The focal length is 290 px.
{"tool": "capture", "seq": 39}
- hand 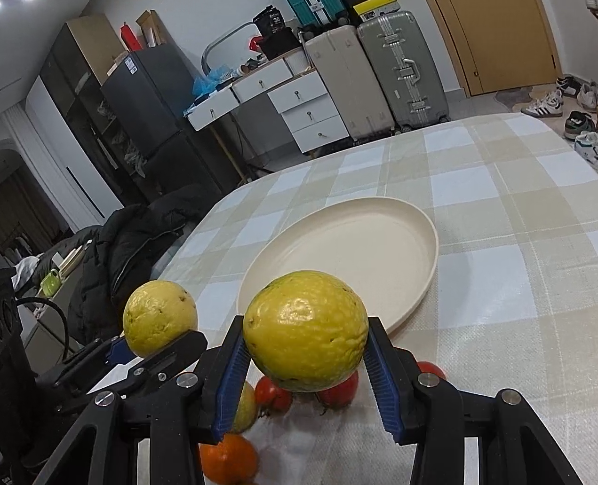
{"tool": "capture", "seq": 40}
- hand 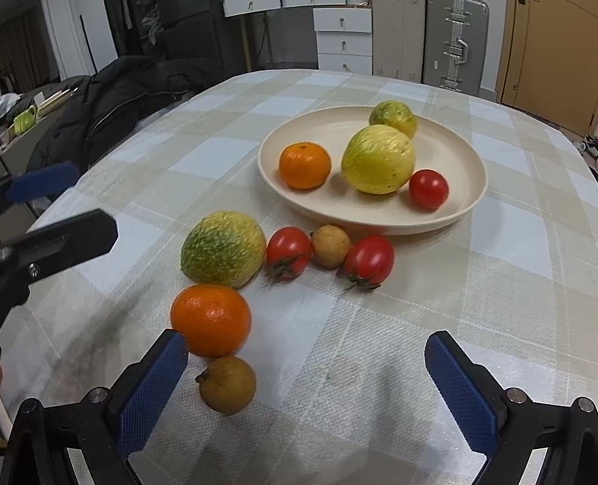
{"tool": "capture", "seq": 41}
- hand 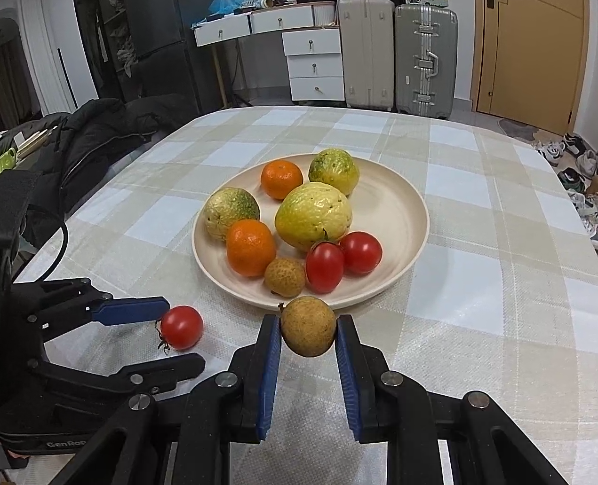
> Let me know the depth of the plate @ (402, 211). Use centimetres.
25.2
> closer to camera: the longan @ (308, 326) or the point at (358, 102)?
longan @ (308, 326)
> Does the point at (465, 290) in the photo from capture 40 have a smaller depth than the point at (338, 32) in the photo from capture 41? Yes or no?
Yes.
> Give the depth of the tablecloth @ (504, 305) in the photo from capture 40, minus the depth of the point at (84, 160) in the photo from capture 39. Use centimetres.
-229.2
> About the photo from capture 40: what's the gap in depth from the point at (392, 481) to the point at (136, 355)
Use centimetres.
5.6
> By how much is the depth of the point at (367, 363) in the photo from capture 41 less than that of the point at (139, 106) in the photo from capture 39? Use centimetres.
183.4
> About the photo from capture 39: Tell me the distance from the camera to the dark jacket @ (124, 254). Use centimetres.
74.1
